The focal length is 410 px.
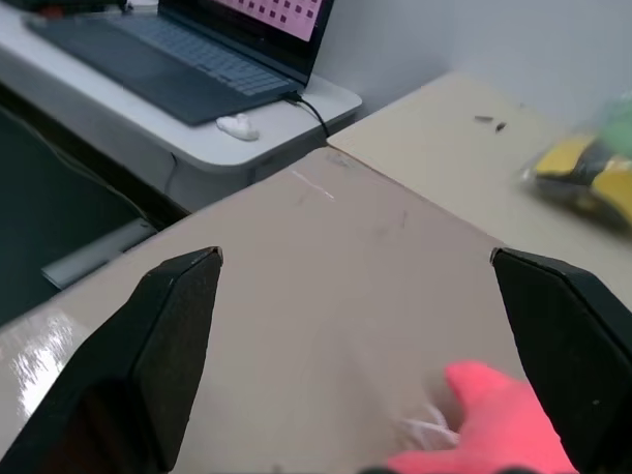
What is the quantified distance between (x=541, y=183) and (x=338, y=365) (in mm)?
288

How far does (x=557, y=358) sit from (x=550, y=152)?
0.348 meters

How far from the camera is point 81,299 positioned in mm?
186

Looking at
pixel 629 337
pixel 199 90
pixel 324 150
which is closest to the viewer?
pixel 629 337

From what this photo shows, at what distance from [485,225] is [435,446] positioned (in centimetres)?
20.4

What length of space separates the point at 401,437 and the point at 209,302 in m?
0.116

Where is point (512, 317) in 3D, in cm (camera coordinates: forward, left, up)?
(9.2, -4.5, -1.8)

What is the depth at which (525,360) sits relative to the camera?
0.283 ft

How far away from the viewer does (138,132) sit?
413 mm

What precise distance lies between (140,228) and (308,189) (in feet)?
2.603

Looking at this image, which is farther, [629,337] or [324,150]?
[324,150]

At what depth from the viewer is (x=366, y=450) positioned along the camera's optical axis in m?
0.158

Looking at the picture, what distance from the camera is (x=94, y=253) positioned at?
934 mm

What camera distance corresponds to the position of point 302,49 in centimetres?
59.7

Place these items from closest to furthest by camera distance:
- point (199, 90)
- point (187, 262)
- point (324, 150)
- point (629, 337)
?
point (629, 337) < point (187, 262) < point (324, 150) < point (199, 90)

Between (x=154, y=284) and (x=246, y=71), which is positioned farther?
(x=246, y=71)

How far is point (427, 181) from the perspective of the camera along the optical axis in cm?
35.1

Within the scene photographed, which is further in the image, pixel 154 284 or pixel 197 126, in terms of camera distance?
pixel 197 126

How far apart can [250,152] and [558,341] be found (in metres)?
0.400

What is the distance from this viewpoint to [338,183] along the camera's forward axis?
1.021 feet

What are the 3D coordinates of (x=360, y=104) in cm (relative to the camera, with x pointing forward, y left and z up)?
(65.3, -7.1, 21.3)

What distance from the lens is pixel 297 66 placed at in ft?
1.993

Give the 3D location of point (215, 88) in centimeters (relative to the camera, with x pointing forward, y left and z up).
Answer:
(50.1, 12.3, 18.3)
